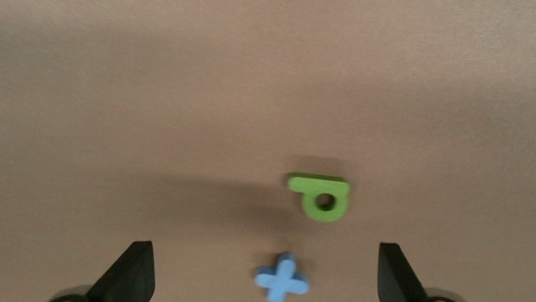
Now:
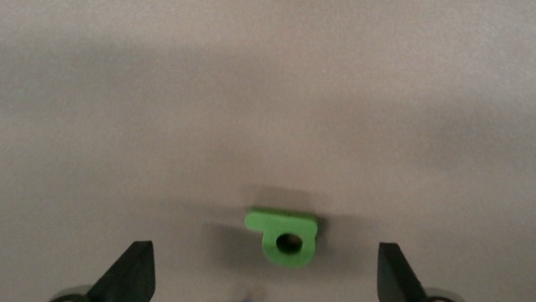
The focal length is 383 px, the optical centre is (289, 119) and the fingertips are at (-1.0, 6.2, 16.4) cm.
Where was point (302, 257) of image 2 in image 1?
[336, 212]
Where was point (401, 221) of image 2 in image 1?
[418, 181]
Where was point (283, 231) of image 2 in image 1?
[320, 192]
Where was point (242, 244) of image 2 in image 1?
[282, 203]
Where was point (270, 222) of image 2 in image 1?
[309, 185]
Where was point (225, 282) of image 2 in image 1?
[266, 236]
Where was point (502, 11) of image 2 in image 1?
[498, 9]
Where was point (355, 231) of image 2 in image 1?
[381, 190]
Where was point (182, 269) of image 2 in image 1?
[223, 229]
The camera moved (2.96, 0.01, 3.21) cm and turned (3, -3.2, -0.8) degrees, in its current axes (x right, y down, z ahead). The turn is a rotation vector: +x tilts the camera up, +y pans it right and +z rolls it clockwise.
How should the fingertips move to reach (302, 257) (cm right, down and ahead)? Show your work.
Same point in image 1: (336, 212)
Lens distortion: small
Without the rotation = (336, 212) rotated by (-3, 3.2, 0.8) degrees = (357, 235)
Shift in x = 357 - 302 = 55 px
Pixels from centre = 357 - 289 = 68 px
Depth = (focal length * move right - pixels from centre * move ahead) / shift = (383 * 2.96 - 68 * 3.21) / 55 = (1133.68 - 218.28) / 55 = 915.4 / 55 = 16.6 cm
Right of the camera = (x - centre x) * depth / focal length = (302 - 289) * 16.6 / 383 = 0.6 cm
Down from the camera = (y - centre y) * depth / focal length = (257 - 119) * 16.6 / 383 = 6.0 cm
Offset = (right, down, depth) - fingertips = (0.6, 6.0, 16.6) - (-1.0, 6.2, 16.4) = (1.6, -0.2, 0.2) cm
Would the fingertips close on that exact spot? yes
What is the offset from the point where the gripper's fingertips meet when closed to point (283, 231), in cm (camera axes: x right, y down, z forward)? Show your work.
Same point in image 1: (320, 192)
Lens distortion: small
Without the rotation = (320, 192) rotated by (-3, 3.2, 0.8) degrees = (341, 214)
Shift in x = 341 - 283 = 58 px
Pixels from centre = 341 - 289 = 52 px
Depth = (focal length * move right - pixels from centre * move ahead) / shift = (383 * 2.96 - 52 * 3.21) / 58 = (1133.68 - 166.92) / 58 = 966.76 / 58 = 16.7 cm
Right of the camera = (x - centre x) * depth / focal length = (283 - 289) * 16.7 / 383 = -0.3 cm
Down from the camera = (y - centre y) * depth / focal length = (231 - 119) * 16.7 / 383 = 4.9 cm
Offset = (right, down, depth) - fingertips = (-0.3, 4.9, 16.7) - (-1.0, 6.2, 16.4) = (0.7, -1.3, 0.3) cm
Would the fingertips close on that exact spot? maybe
